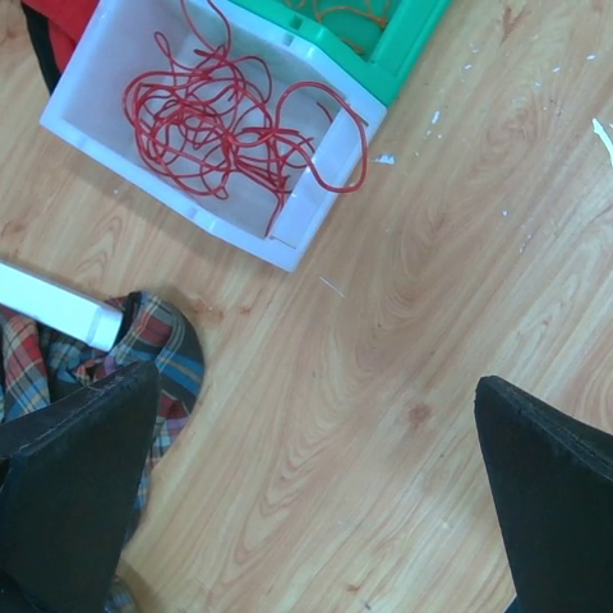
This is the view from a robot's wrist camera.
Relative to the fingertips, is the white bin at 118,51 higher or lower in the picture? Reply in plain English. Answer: In the picture, the white bin at 118,51 appears higher than the fingertips.
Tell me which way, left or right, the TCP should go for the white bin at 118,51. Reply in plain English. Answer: To grasp the white bin at 118,51, the jaws have to slide left.
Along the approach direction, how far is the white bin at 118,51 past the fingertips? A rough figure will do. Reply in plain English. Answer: Along the tool axis, the white bin at 118,51 sits beyond the tool tip by 27cm.
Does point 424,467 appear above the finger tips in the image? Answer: No.
